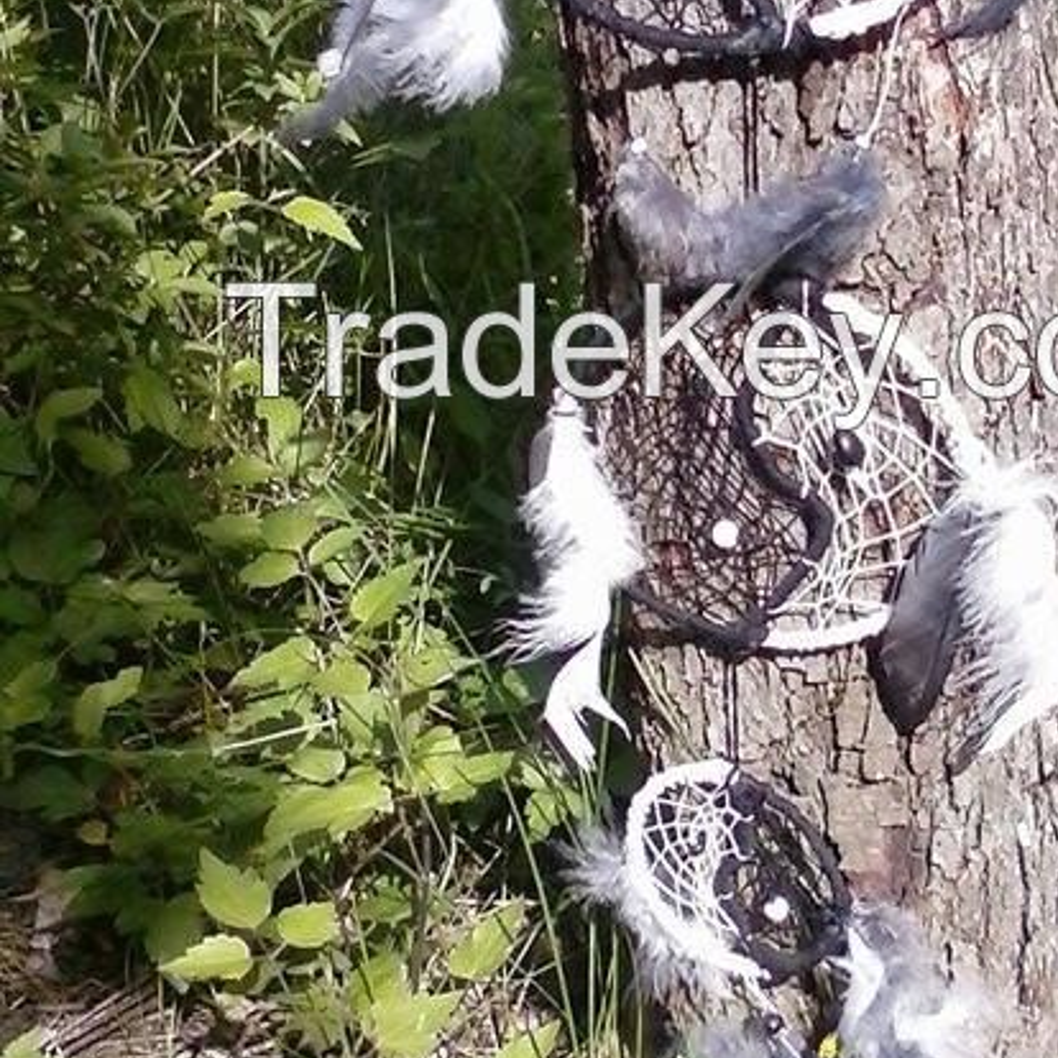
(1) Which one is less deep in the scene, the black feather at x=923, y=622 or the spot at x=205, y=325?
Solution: black feather at x=923, y=622
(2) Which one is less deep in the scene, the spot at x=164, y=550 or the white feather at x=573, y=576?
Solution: white feather at x=573, y=576
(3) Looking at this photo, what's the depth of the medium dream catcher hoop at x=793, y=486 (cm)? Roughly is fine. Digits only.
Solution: 91
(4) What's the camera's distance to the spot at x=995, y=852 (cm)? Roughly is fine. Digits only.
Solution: 95
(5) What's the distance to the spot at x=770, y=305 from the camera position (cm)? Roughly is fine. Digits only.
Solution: 89
